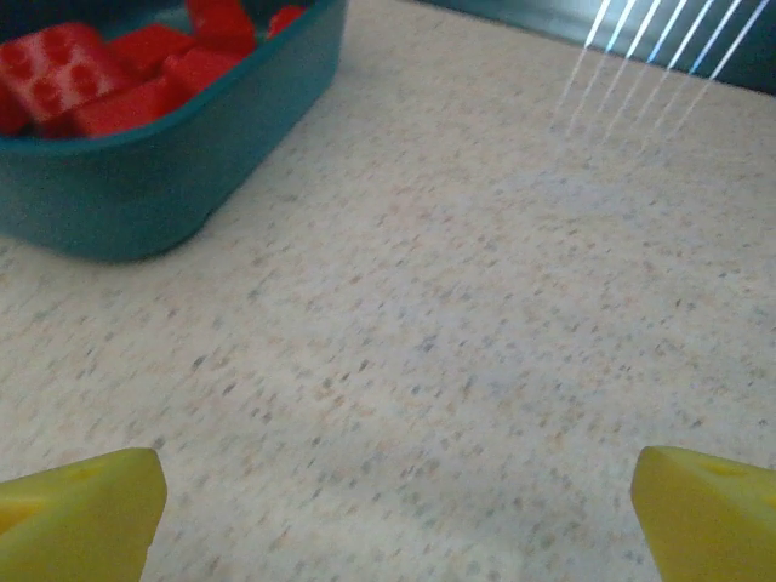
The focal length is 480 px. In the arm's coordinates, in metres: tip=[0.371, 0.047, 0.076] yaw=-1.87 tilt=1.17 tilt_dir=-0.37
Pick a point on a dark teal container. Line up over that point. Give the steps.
Dark teal container: at (123, 197)
Spot straight below the gripper: (361, 549)
Offset right in the image: about -0.090 m
Offset up in the image: about 0.097 m
Image right, in the arm's axes = (cos(yaw), sin(yaw)) = (cos(-1.87), sin(-1.87)) = (-0.295, -0.956)
Image up, in the arm's axes = (-sin(yaw), cos(yaw)) = (0.956, -0.295)
Move = offset right * image right + offset up * image up = -0.090 * (-0.295, -0.956) + 0.097 * (0.956, -0.295) = (0.119, 0.057) m
Goal = tip + move = (0.371, 0.047) + (0.119, 0.057) = (0.490, 0.104) m
Distance to move = sqrt(0.119^2 + 0.057^2) = 0.132 m
Lined up to begin with (within 0.02 m)? 0.132 >= 0.02, so no
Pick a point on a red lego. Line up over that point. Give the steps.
Red lego: at (141, 49)
Spot straight below the gripper: (361, 549)
Offset right in the image: about -0.137 m
Offset up in the image: about 0.243 m
Image right, in the arm's axes = (cos(yaw), sin(yaw)) = (cos(-1.87), sin(-1.87)) = (-0.295, -0.956)
Image up, in the arm's axes = (-sin(yaw), cos(yaw)) = (0.956, -0.295)
Move = offset right * image right + offset up * image up = -0.137 * (-0.295, -0.956) + 0.243 * (0.956, -0.295) = (0.273, 0.059) m
Goal = tip + move = (0.371, 0.047) + (0.273, 0.059) = (0.644, 0.106) m
Distance to move = sqrt(0.273^2 + 0.059^2) = 0.279 m
Lined up to begin with (within 0.02 m)? 0.279 >= 0.02, so no
